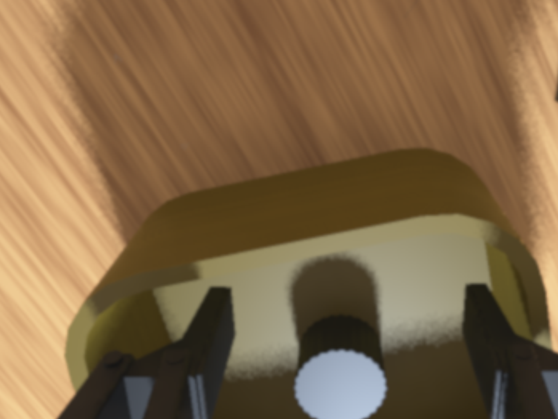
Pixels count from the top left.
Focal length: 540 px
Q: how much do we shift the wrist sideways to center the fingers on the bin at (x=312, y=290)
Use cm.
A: Left by 1.3 centimeters
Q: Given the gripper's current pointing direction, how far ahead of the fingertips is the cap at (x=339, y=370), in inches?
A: 0.3 inches
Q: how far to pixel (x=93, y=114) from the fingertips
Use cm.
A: 10.3 centimeters
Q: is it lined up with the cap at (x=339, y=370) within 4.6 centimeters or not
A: Yes
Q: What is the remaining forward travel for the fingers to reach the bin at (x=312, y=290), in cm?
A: 2.8 centimeters
